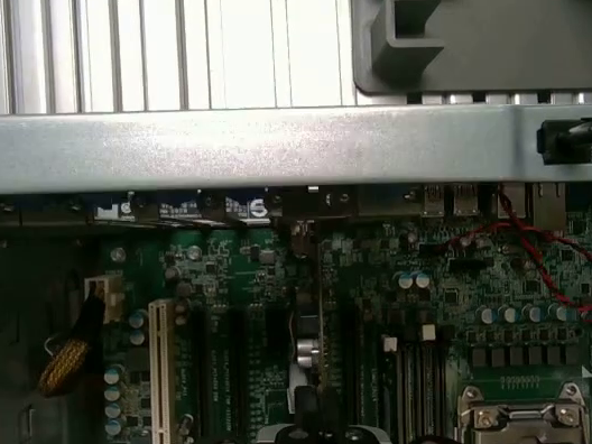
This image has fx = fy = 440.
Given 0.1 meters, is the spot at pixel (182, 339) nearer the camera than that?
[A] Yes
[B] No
B
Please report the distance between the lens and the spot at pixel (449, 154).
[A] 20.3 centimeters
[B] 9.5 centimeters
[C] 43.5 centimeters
B
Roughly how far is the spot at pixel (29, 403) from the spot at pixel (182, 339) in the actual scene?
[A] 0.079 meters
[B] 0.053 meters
A
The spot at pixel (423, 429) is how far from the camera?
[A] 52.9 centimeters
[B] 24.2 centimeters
B
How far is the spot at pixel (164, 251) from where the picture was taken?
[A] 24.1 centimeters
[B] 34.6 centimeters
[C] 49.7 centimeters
A
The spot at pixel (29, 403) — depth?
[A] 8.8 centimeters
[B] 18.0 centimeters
B
